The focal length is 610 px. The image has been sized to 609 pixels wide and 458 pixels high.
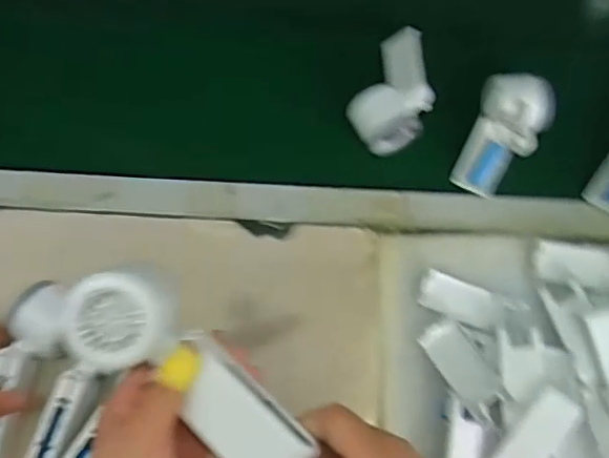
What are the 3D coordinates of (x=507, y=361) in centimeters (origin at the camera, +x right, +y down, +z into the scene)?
(19.3, 12.6, 57.5)

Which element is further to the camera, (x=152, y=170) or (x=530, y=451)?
(x=152, y=170)

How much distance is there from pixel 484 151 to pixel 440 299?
0.164 m

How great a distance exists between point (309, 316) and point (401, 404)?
12.1 cm

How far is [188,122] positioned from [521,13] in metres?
0.449

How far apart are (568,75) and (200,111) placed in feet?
1.393

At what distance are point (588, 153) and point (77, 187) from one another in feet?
1.781

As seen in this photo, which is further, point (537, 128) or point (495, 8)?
point (495, 8)

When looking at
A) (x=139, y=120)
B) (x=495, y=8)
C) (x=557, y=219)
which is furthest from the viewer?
(x=495, y=8)

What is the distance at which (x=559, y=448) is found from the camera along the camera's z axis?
55.1cm

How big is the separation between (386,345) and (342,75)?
0.995ft

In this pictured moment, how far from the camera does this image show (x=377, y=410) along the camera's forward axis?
22.68 inches

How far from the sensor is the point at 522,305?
0.594 meters

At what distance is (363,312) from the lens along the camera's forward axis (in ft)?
1.987

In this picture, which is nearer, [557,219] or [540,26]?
[557,219]

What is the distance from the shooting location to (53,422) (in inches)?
20.94

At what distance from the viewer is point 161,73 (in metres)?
0.698

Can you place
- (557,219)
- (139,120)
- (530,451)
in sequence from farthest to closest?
(139,120) → (557,219) → (530,451)

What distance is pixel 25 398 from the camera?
1.817ft

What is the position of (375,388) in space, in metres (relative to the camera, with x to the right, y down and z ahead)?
(0.068, 0.153, 0.585)

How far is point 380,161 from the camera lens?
66.6 centimetres

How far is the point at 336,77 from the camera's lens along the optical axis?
68.7 centimetres

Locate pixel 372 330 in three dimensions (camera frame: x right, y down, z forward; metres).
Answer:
(0.067, 0.100, 0.601)
